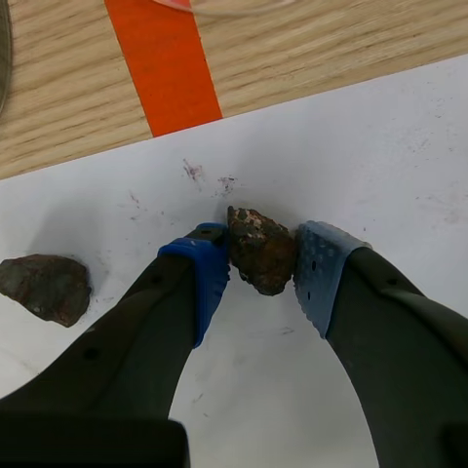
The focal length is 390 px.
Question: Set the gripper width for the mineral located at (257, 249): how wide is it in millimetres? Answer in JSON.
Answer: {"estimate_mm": 20}

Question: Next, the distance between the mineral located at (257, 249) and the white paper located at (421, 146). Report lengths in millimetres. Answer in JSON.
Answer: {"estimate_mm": 52}

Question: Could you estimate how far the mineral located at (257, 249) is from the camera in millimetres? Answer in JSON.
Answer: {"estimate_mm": 107}

